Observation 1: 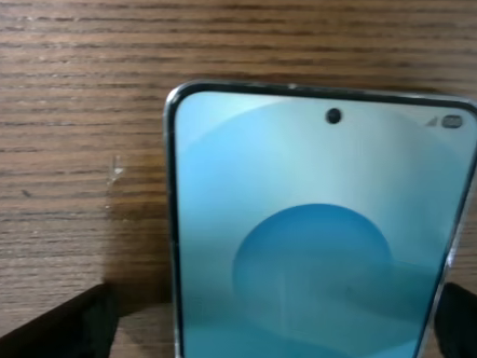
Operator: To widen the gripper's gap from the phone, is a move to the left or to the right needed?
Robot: Left
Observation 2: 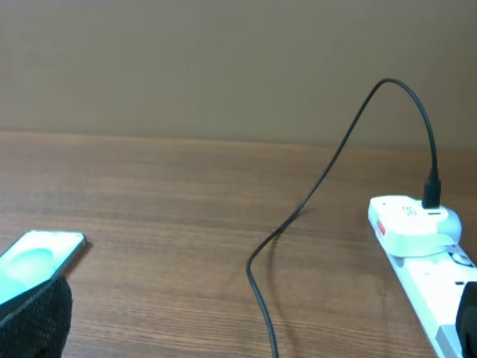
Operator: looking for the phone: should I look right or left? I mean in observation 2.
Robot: Left
